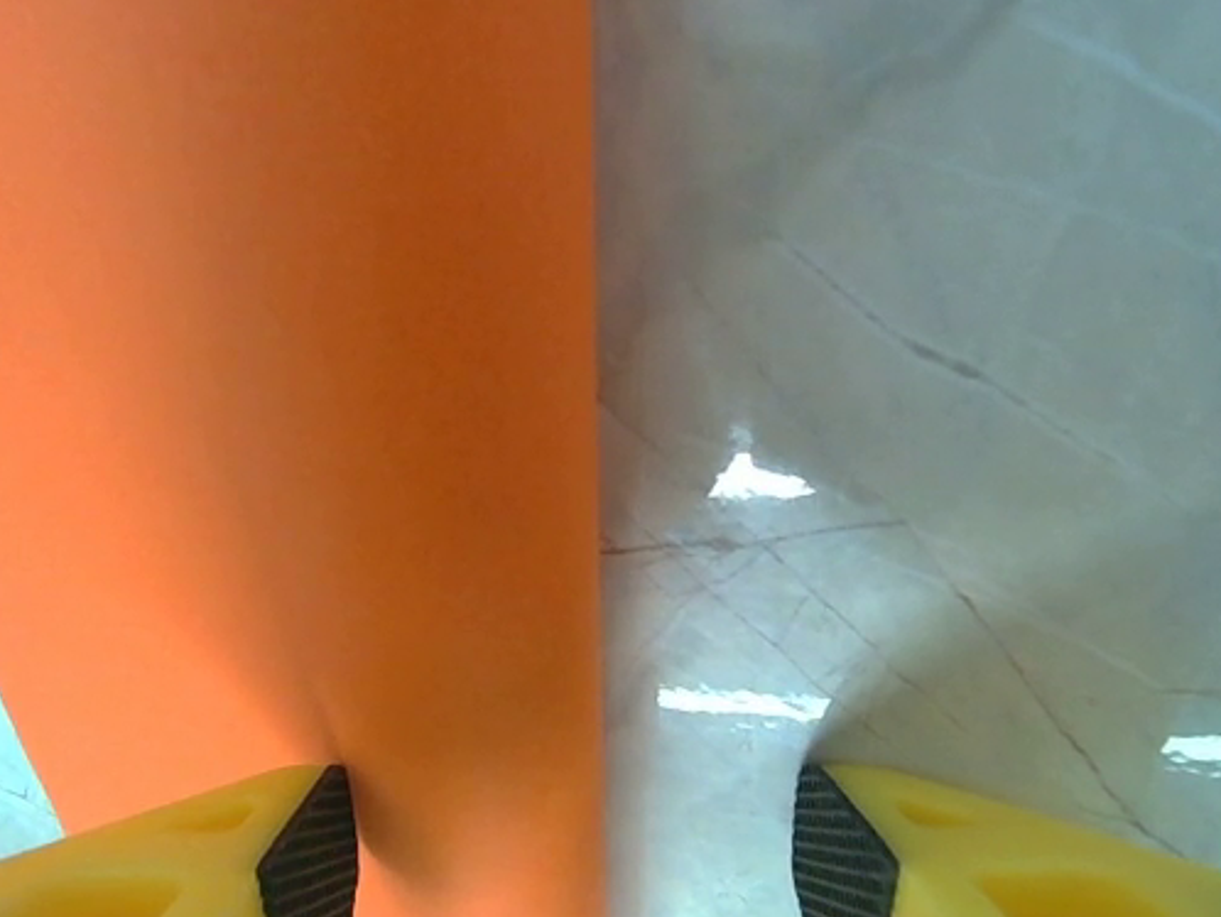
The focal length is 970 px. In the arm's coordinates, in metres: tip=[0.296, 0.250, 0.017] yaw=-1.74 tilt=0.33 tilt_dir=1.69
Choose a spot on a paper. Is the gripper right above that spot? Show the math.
Paper: at (229, 275)
Where the gripper would land: (590, 774)
Offset right in the picture ≈ -0.030 m
Offset up in the picture ≈ 0.051 m
Picture right, in the arm's axes = (cos(yaw), sin(yaw)) = (cos(-1.74), sin(-1.74)) = (-0.168, -0.986)
Picture up, in the arm's axes = (-sin(yaw), cos(yaw)) = (0.986, -0.168)
Move = offset right × picture right + offset up × picture up = -0.030 × (-0.168, -0.986) + 0.051 × (0.986, -0.168) = (0.055, 0.021) m
New position = tip + move = (0.296, 0.250) + (0.055, 0.021) = (0.351, 0.271) m
Distance to move = √(0.055² + 0.021²) = 0.059 m
Lined up (within 0.02 m)? 0.059 ≥ 0.02, so no
